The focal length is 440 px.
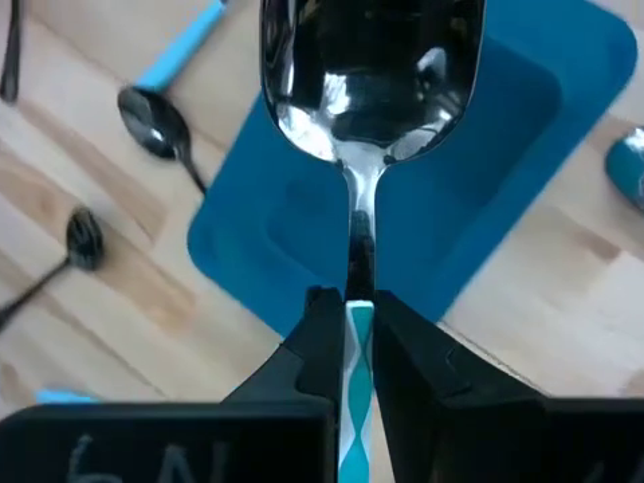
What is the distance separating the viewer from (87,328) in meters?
0.348

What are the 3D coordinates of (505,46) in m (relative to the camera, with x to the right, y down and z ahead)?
(0.093, -0.099, 0.220)

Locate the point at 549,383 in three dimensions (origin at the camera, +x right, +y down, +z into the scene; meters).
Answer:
(0.125, 0.078, 0.238)

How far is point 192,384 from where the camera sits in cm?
32.0

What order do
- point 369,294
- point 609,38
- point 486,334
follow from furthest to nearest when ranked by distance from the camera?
1. point 486,334
2. point 609,38
3. point 369,294

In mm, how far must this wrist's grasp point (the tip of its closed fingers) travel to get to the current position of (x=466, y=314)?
157

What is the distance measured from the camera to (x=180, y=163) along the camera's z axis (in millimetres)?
296

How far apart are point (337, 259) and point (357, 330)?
0.171 metres

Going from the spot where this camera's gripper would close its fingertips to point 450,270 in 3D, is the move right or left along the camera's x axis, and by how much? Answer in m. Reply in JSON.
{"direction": "right", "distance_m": 0.049}

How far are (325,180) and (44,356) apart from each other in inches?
11.54

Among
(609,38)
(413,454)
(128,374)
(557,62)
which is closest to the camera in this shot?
(413,454)

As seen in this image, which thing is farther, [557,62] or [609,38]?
[557,62]

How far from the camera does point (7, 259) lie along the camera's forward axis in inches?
14.53

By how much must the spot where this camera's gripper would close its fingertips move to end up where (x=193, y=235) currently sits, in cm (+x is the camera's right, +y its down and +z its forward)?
(-7.6, -2.1, 11.3)

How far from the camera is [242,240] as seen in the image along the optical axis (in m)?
0.260

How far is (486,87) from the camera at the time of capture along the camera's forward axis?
22.7cm

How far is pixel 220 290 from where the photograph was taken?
0.986ft

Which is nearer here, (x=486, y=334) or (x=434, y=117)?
(x=434, y=117)

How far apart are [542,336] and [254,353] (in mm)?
179

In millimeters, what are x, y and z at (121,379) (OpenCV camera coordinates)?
(-158, 108, 343)

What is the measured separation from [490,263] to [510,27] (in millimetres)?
120

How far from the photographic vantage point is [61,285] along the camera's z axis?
351 millimetres

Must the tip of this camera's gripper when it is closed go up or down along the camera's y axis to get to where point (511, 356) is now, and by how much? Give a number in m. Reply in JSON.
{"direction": "down", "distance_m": 0.046}

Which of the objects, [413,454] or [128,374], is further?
[128,374]

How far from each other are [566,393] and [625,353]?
0.120 ft

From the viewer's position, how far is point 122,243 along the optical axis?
12.76 inches
